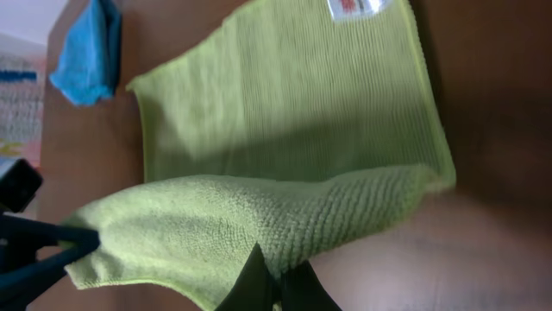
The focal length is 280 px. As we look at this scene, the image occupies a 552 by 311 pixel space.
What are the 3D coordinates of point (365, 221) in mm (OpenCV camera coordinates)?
(29, 21, 87)

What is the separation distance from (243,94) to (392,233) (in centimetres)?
15.2

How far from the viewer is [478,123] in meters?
0.127

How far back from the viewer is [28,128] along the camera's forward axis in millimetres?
907

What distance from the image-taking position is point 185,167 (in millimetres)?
284

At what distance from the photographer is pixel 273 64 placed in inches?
8.35

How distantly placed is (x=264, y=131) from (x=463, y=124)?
0.128 meters

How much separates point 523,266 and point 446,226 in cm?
3.0

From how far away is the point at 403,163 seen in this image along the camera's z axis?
0.482ft

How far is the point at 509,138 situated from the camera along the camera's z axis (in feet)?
0.392

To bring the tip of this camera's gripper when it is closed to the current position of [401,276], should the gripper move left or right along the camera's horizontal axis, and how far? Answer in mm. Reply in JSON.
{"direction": "right", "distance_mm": 67}

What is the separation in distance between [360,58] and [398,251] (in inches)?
4.38

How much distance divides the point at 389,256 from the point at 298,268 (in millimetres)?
100

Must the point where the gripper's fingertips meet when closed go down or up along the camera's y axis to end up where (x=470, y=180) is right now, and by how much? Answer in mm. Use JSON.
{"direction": "up", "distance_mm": 23}

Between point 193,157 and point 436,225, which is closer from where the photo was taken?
point 436,225

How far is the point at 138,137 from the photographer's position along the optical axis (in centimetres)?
35.9

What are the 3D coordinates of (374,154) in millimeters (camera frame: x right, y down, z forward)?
(57, 0, 157)

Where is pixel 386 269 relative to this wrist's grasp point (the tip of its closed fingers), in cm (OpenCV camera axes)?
(6.1, 2.7, 5.4)

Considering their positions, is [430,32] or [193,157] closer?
[430,32]

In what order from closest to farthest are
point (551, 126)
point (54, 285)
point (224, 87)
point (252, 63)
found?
point (551, 126) → point (252, 63) → point (224, 87) → point (54, 285)

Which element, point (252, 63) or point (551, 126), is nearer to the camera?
point (551, 126)

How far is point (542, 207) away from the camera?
112 mm

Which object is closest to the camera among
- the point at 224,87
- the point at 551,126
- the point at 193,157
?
the point at 551,126

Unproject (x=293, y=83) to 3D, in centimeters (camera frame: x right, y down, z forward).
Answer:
(1.4, -5.0, 19.8)

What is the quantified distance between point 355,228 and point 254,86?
0.534 ft

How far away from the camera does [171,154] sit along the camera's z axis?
303mm

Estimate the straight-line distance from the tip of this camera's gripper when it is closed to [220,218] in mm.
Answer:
51
